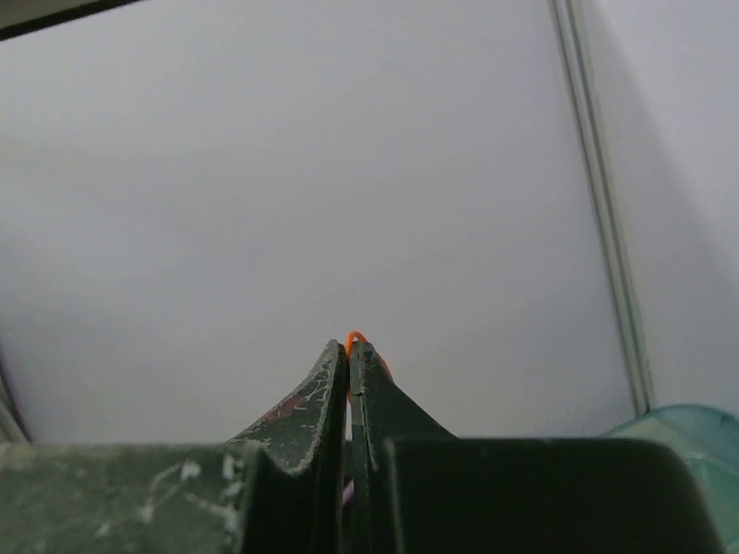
The point at (709, 55) lies at roughly 603 mm from the camera.
Relative to the camera, the point at (484, 405) sits at a depth of 919 mm.
The picture puts the point at (551, 109) at a depth of 822 mm.
From the camera, the point at (72, 342) is more distant than the point at (674, 47) by 97 mm.
The distance between the lens and the point at (319, 450) is 69 mm.
From the lens, the point at (669, 115) is about 693 mm away.
